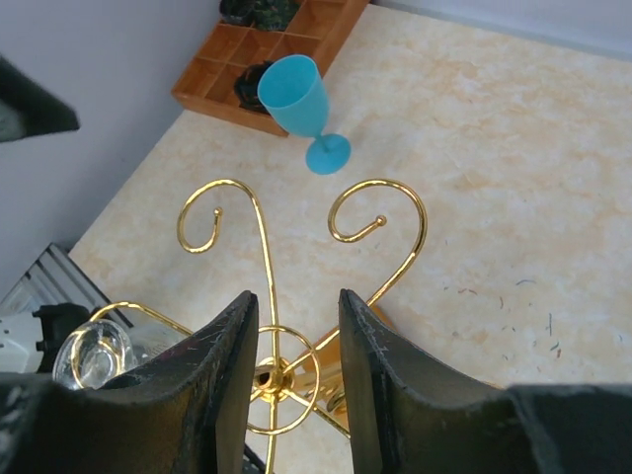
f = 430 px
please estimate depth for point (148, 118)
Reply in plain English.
That's 84.4 centimetres.
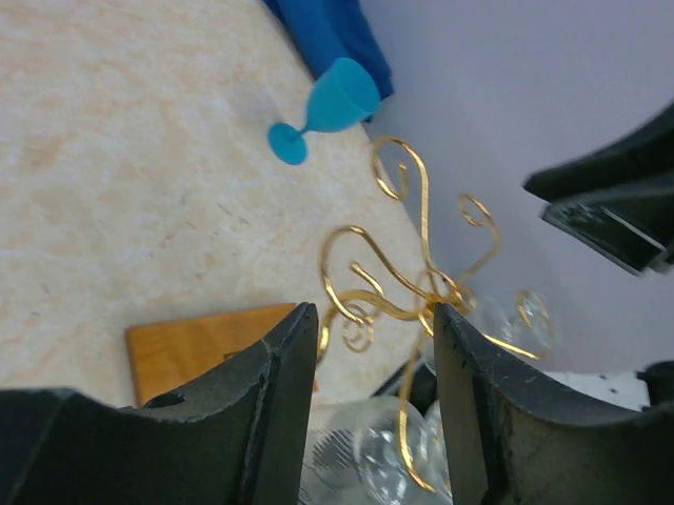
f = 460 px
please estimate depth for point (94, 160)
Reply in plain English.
That's 53.2 centimetres.
